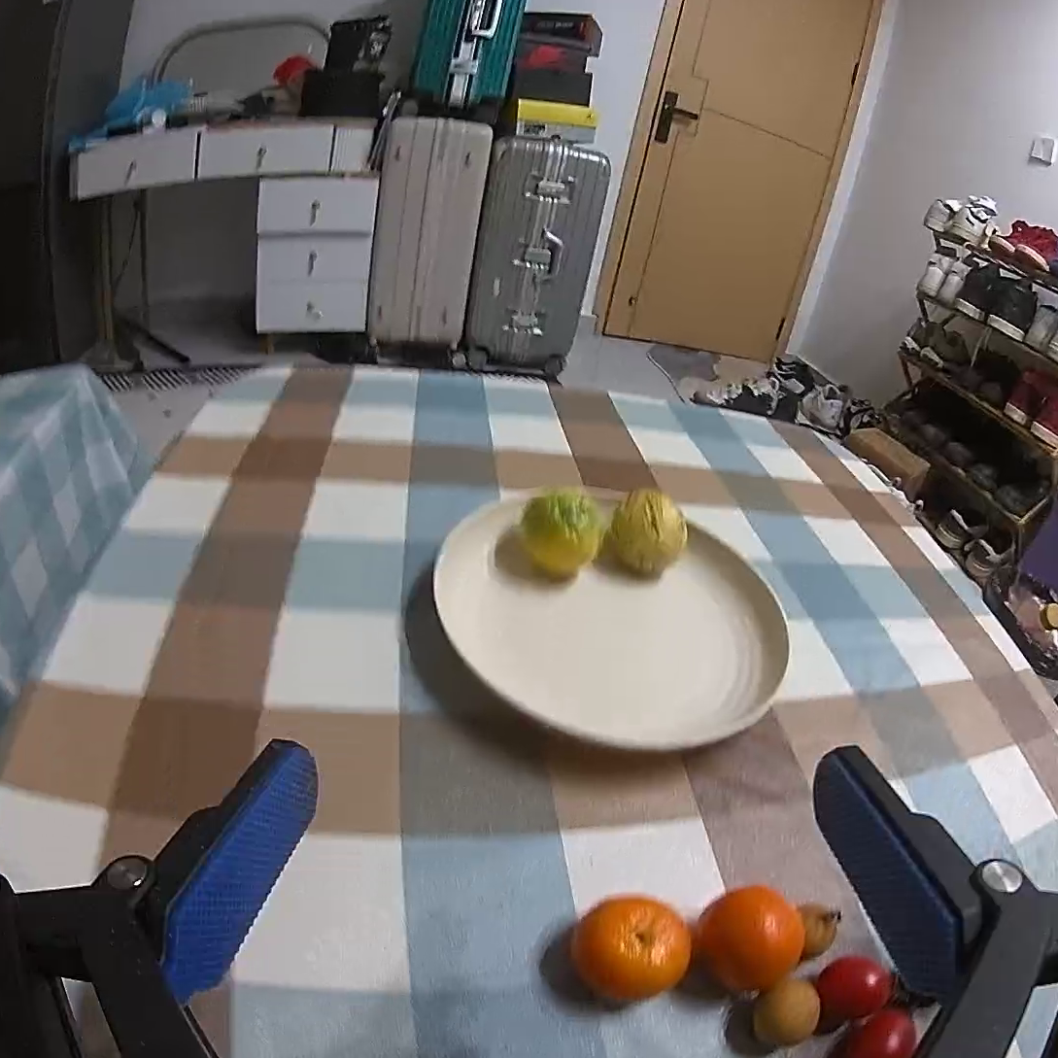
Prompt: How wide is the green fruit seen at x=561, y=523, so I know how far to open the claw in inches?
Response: 2.0in

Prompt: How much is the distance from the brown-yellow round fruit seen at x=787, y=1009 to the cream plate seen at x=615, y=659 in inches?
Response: 8.9in

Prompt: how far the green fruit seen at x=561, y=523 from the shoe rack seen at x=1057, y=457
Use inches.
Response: 70.0in

